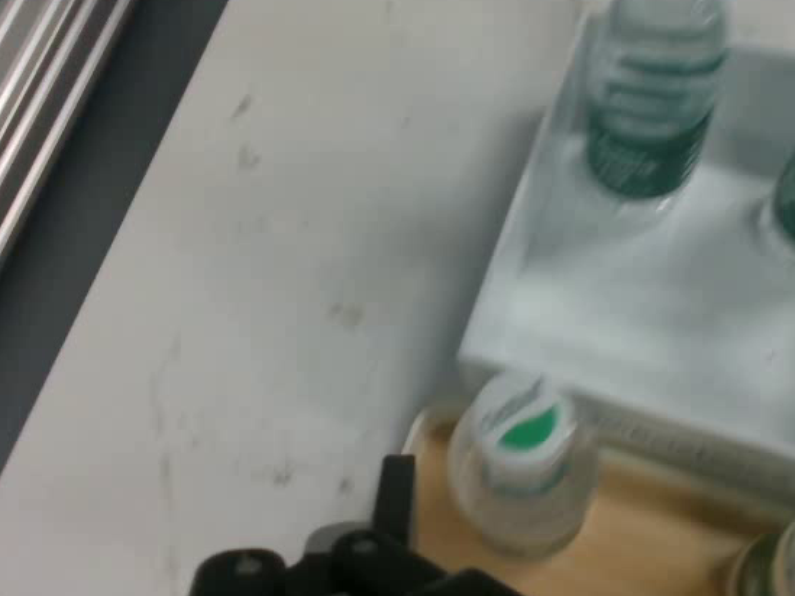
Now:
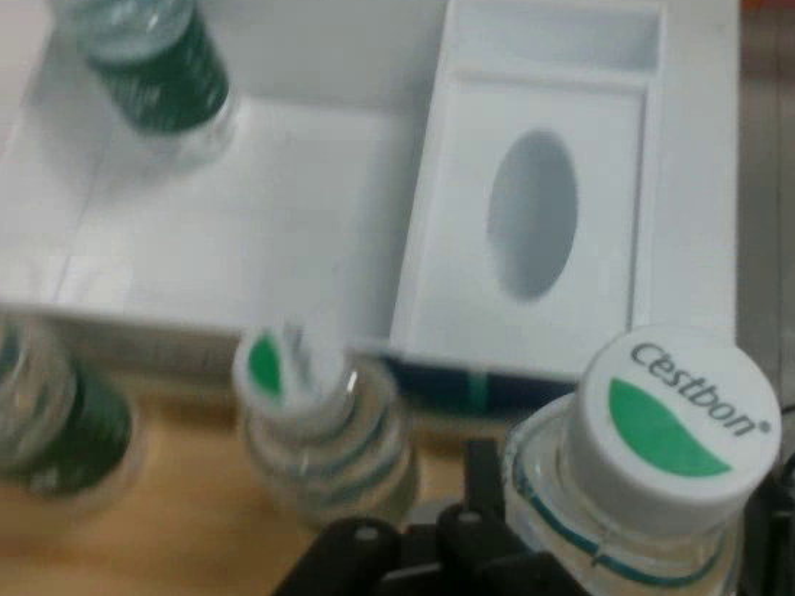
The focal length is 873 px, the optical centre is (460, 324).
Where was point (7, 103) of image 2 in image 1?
[453, 145]
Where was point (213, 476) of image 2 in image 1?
[644, 548]
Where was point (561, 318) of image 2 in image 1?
out of view
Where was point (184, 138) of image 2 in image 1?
[639, 209]
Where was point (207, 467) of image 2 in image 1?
[638, 539]
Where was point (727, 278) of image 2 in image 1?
out of view
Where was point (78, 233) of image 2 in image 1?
[518, 284]
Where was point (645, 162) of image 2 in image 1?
out of view
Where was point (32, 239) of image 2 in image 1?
[499, 294]
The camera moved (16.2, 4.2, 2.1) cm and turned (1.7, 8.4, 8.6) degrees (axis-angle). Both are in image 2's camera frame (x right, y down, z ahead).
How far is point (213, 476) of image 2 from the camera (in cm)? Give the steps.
Same point in image 1: (644, 548)
Lens distortion: small
With the camera's turn undone = (644, 548) rotated by (-1.7, -8.4, -8.6) degrees = (547, 550)
Parallax in x = 547 − 213 = 334 px
Pixels from centre = 547 − 460 = 87 px
Depth = (focal length × move right − pixels from centre × move ahead) ÷ parallax = (873 × 16.2 − 87 × 2.1) ÷ 334 = (14142.6 − 182.7) ÷ 334 = 13959.9 ÷ 334 = 41.8 cm
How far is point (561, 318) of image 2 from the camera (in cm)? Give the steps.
Same point in image 1: out of view, so can't triangulate
Depth by eye ≈ 37.2 cm
